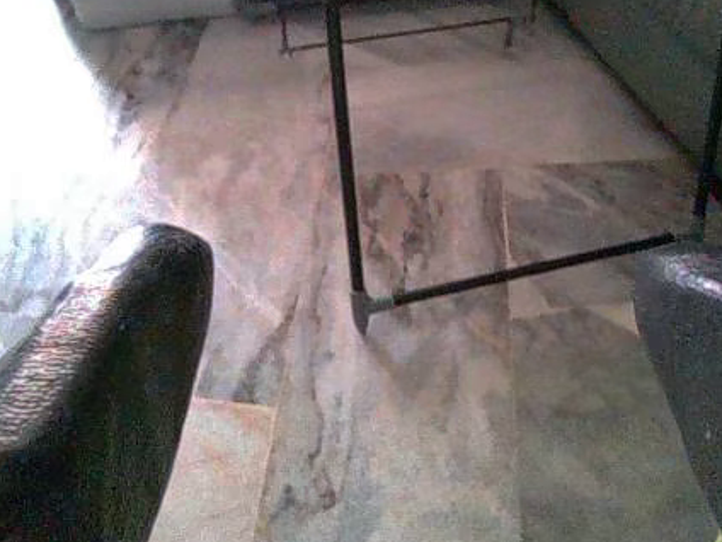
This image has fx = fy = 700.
Q1. Give me the range from the camera to the spot at 341,300. Report lengths in cm.
A1. 97.7

Q2. camera to the spot at 535,539 distance pls
Report lengths in cm.
A2. 79.4

Q3. Say the depth of the spot at 242,539. Report lengths in cm.
A3. 78.1

Q4. Let me know the depth of the spot at 51,411. Report lengths in cm.
A4. 6.2

Q5. At what distance from the camera does the spot at 450,229 appear, in cm?
A5. 106.9

